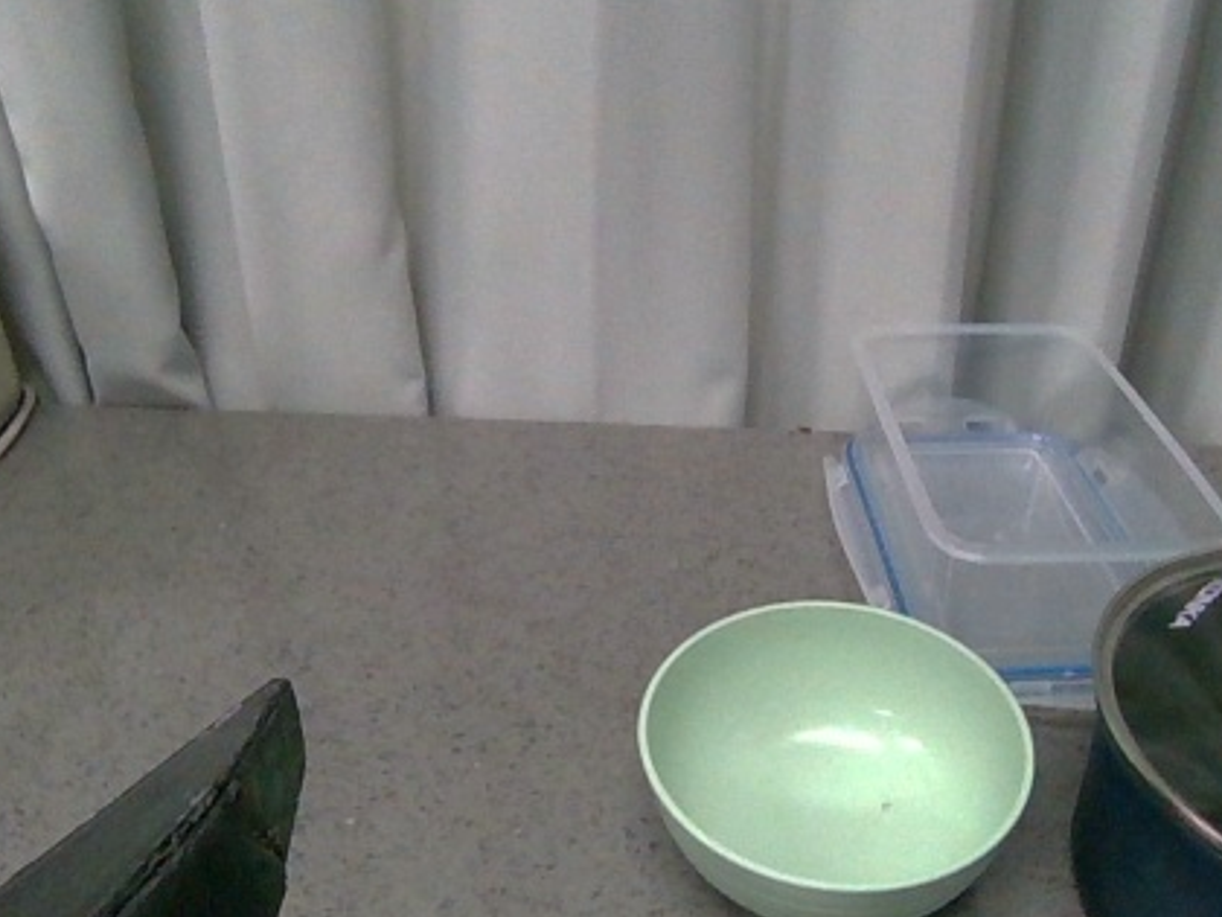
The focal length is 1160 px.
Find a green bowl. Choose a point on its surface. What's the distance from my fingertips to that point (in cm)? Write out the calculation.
Where the fingertips would meet: at (753, 709), depth ≈ 10.0 cm
Green bowl: at (833, 764), depth ≈ 44.2 cm
Forward = object depth − fingertip depth = 44.2 − 10.0 = 34.2 cm
Right of the fingertips ≈ 5.8 cm
Down from the fingertips ≈ 9.8 cm
Total distance = √(forward² + right² + down²) = √(34.2² + 5.8² + 9.8²) = 36.0 cm
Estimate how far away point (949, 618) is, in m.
0.472
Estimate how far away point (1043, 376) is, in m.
0.656
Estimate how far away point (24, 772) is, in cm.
45.5
